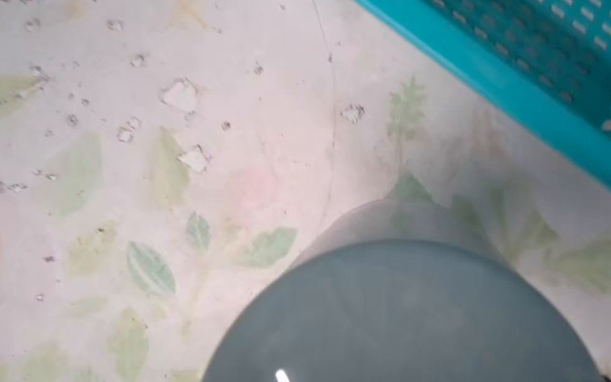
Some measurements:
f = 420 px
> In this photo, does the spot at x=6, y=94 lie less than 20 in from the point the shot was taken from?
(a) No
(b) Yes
(b) Yes
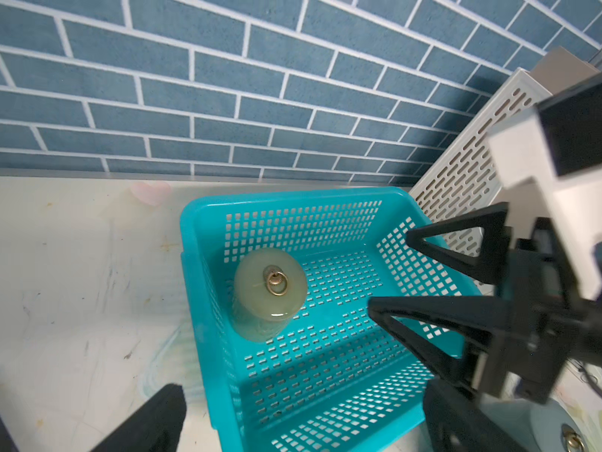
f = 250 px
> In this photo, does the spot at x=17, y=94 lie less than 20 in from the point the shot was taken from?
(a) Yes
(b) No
(a) Yes
